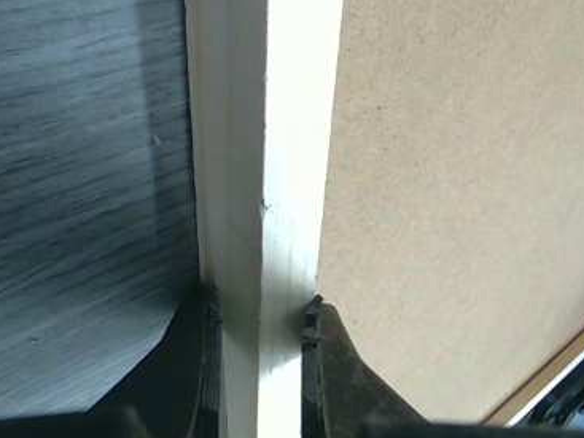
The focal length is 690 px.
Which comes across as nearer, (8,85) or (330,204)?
(8,85)

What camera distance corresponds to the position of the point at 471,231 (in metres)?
0.211

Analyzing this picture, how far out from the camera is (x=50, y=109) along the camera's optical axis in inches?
3.96

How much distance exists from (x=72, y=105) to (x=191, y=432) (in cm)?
5.4

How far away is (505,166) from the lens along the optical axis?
20.0cm

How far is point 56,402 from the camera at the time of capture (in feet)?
0.449

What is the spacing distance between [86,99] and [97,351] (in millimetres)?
56

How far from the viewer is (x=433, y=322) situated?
0.230 metres

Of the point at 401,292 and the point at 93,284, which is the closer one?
the point at 93,284

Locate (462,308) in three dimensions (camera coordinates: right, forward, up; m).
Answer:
(0.060, 0.242, -0.031)

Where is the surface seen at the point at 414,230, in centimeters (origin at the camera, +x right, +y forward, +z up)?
(3.2, 18.3, -0.3)

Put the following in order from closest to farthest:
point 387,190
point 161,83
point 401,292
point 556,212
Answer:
point 161,83
point 387,190
point 401,292
point 556,212

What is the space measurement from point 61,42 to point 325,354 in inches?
2.35

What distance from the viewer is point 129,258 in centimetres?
12.9

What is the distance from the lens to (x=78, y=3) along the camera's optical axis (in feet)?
0.313

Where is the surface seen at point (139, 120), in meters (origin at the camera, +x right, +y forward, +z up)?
(-0.025, 0.113, 0.016)

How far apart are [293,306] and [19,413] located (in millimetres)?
57

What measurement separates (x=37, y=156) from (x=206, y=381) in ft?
0.139

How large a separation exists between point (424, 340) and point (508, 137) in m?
0.077

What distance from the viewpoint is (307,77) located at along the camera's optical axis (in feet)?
0.360

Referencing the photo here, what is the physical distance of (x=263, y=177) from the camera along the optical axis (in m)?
0.114

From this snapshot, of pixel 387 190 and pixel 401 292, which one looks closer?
pixel 387 190

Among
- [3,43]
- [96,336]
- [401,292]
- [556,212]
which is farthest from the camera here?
[556,212]
